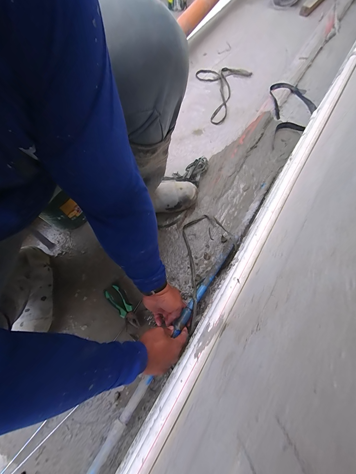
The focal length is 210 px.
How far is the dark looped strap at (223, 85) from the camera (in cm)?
98.9
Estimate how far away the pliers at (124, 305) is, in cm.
61.7
